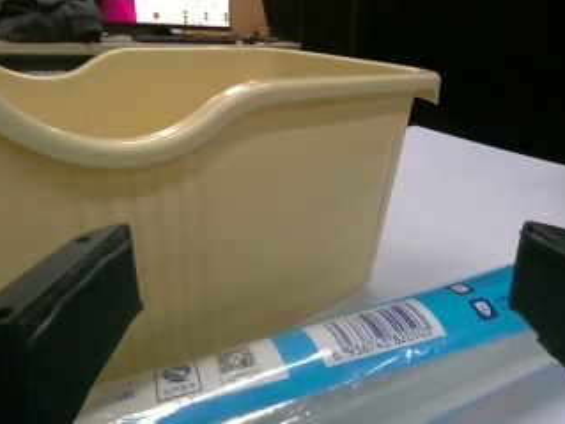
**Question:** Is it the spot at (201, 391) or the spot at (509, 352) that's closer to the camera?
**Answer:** spot at (201, 391)

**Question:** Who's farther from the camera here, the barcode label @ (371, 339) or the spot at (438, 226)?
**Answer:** spot at (438, 226)

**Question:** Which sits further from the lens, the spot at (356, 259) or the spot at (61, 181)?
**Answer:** spot at (356, 259)

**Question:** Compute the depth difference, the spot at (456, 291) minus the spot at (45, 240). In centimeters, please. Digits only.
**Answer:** 6.7

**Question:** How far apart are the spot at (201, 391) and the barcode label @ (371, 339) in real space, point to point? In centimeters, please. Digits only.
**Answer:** 7.3

